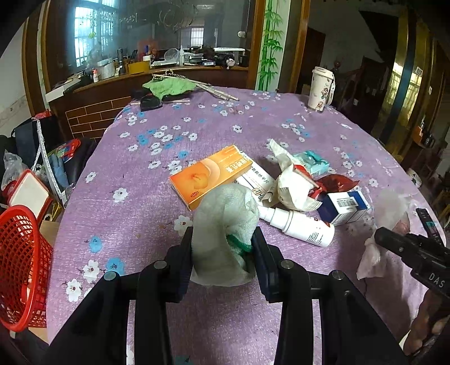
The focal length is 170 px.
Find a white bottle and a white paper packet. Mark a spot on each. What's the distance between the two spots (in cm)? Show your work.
White bottle: pixel (304, 227), depth ≈ 17.3 cm
White paper packet: pixel (292, 188), depth ≈ 17.7 cm
Gap across the image ≈ 4.6 cm
Depth gap = 17.7 − 17.3 = 0.4 cm
Total distance = √(gap across the image² + depth gap²) = √(4.6² + 0.4²) = 4.6 cm
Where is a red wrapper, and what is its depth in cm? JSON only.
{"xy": [337, 182], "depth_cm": 20.4}
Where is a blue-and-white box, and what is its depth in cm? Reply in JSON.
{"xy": [346, 207], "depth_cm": 18.5}
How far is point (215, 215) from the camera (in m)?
0.095
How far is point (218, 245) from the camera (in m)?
0.091
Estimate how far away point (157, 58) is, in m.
0.676
